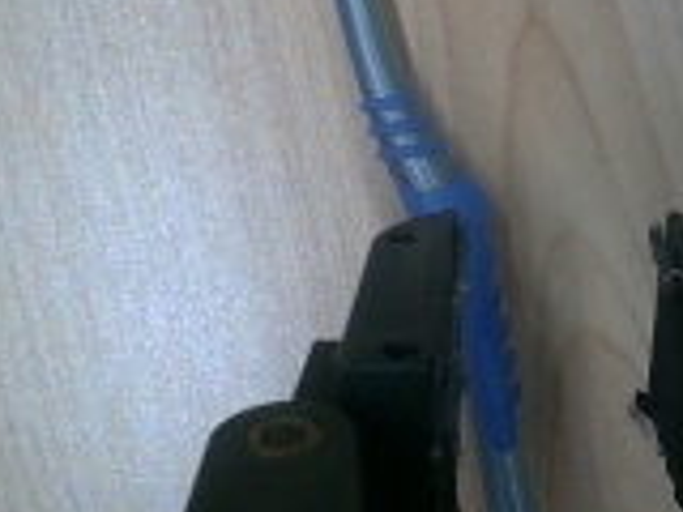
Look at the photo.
Q: what is distance of the point at (219, 224) to the camera
Report lengths in m.
A: Estimated at 0.136 m.
Q: Between the point at (198, 215) and the point at (91, 10), what's the distance in m?
A: Around 0.032 m.
Q: How far does the point at (91, 10) lie from the point of view of this shot in m?
A: It's roughly 0.135 m from the lens.
Q: From the camera, how far is the point at (633, 381) in m?
A: 0.133 m.
Q: How far away does the point at (36, 450) sit from the point where this was shot in m?
A: Close to 0.143 m.
Q: Give me the range from the camera to the point at (198, 215). Report lengths in m.
A: Close to 0.136 m.
Q: Say the depth of the point at (2, 270). Report lengths in m.
A: Approximately 0.140 m.
Q: Please report the distance between the lens and the point at (185, 322). Report lengths in m.
A: About 0.138 m from the camera.
